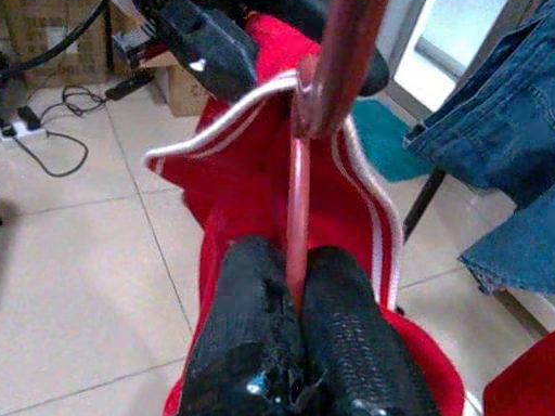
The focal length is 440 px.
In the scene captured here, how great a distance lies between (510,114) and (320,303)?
1.857 feet

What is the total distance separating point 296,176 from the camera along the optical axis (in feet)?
0.272

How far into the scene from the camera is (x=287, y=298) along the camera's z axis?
69 millimetres

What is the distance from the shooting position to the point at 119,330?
3.124 ft

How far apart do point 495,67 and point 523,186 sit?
155mm

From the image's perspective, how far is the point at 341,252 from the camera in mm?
81

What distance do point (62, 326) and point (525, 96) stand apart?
0.957 meters

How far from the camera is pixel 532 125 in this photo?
521 mm

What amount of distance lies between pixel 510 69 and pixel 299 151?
54.5 centimetres

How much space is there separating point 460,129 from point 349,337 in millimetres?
578

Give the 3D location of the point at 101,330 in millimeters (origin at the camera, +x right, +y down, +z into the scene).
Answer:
(-398, 277, 944)

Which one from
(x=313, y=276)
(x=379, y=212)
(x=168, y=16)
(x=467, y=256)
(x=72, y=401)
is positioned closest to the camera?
(x=313, y=276)

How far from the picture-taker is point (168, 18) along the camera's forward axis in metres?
0.165

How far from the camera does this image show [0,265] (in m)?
1.029

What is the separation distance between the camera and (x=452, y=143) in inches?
23.30

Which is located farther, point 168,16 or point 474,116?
point 474,116

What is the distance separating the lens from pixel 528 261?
1.540 ft

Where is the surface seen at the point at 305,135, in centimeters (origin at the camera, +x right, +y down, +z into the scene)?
(0.5, -1.3, 8.2)

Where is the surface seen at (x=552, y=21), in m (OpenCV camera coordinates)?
(0.302, -0.206, 0.505)

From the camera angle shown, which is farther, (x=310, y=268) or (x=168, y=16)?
(x=168, y=16)

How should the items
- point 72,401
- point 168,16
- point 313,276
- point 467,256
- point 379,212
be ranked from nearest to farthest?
point 313,276
point 379,212
point 168,16
point 467,256
point 72,401

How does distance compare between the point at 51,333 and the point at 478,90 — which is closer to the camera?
the point at 478,90
